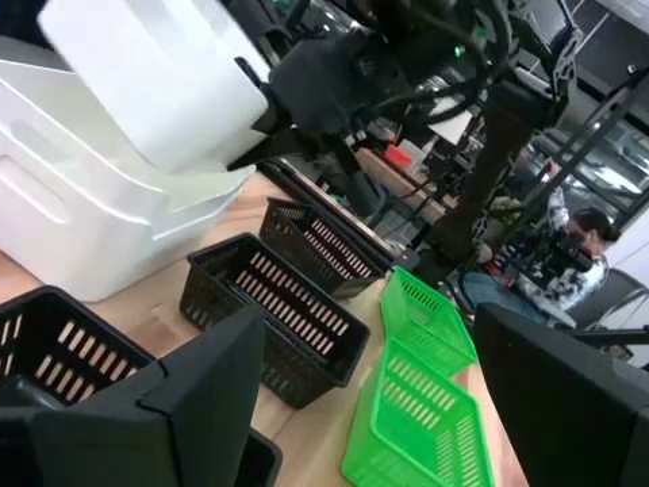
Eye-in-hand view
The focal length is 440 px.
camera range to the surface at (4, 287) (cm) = 27.7
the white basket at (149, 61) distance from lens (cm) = 25.4
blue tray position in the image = not in view
